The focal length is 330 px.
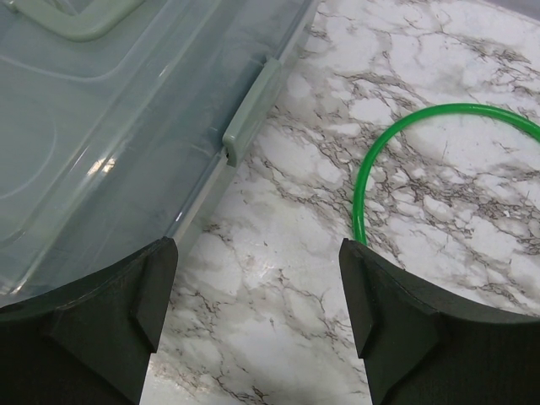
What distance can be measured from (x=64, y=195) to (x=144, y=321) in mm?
90

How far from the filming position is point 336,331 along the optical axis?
1.136ft

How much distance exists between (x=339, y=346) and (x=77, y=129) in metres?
0.304

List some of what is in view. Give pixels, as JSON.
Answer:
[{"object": "green cable", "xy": [369, 158]}, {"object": "clear plastic box", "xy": [101, 126]}]

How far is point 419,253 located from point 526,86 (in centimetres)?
28.9

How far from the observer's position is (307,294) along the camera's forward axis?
1.169 ft

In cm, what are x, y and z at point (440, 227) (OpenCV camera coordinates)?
(19.5, 2.4, 38.2)

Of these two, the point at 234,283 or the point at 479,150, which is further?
the point at 479,150

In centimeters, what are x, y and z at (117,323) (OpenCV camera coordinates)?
(-4.5, 3.4, 9.5)

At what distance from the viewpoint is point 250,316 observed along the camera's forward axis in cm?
34.8

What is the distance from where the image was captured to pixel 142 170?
0.665 ft

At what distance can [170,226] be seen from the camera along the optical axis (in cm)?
25.4

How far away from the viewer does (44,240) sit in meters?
0.159

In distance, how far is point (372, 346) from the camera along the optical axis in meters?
0.106

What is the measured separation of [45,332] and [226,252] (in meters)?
0.305

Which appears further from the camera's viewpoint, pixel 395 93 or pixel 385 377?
pixel 395 93

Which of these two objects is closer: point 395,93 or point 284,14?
point 284,14

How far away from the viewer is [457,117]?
0.426 m
